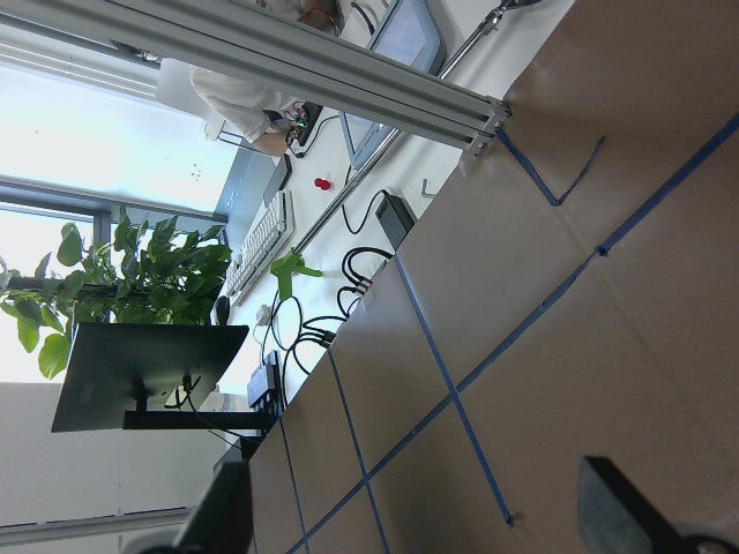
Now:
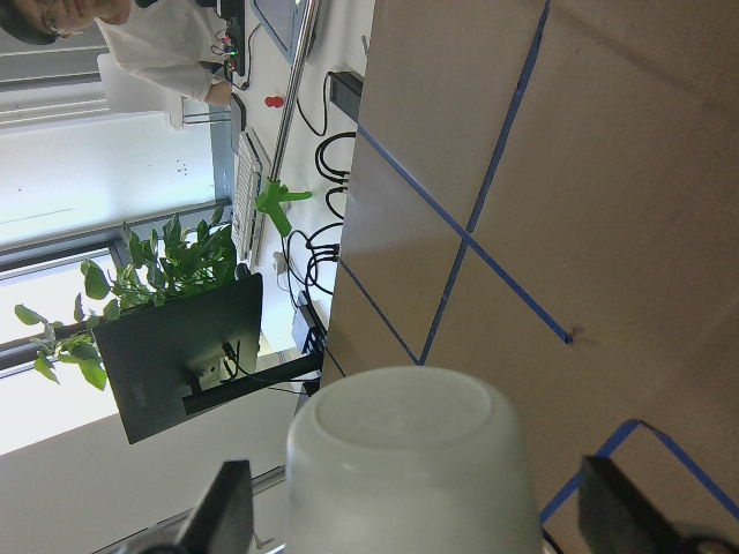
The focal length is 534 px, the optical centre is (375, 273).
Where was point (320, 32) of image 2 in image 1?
[388, 155]
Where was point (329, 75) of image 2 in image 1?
[382, 192]
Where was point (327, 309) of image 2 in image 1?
[295, 385]
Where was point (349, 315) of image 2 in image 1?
[316, 399]
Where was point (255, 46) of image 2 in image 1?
[324, 130]
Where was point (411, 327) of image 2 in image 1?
[372, 440]
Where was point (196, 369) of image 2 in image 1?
[150, 389]
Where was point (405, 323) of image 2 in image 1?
[368, 435]
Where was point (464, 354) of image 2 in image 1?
[412, 488]
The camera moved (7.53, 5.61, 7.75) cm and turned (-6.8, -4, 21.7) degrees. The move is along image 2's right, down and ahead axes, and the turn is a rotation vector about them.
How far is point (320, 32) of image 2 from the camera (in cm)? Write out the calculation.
Match in image 1: (388, 155)
Lens distortion: small
Corrected for the turn = (388, 155) rotated by (6.8, 4, -21.7) degrees = (367, 84)
Disparity in y = 84 - 32 = 52 px
Pixels from centre = 84 - 273 = -189 px
Depth = (focal length * move down - pixels from centre * move ahead) / disparity = (534 * 5.61 - (-189) * 7.75) / 52 = (2995.74 - (-1464.75)) / 52 = 4460.49 / 52 = 85.8 cm
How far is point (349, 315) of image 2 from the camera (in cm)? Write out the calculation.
Match in image 1: (316, 399)
Lens distortion: small
Corrected for the turn = (316, 399) rotated by (6.8, 4, -21.7) degrees = (391, 340)
Disparity in x = 391 - 349 = 42 px
Pixels from centre = 391 - 375 = 16 px
Depth = (focal length * move right - pixels from centre * move ahead) / disparity = (534 * 7.53 - 16 * 7.75) / 42 = (4021.02 - 124) / 42 = 3897.02 / 42 = 92.8 cm
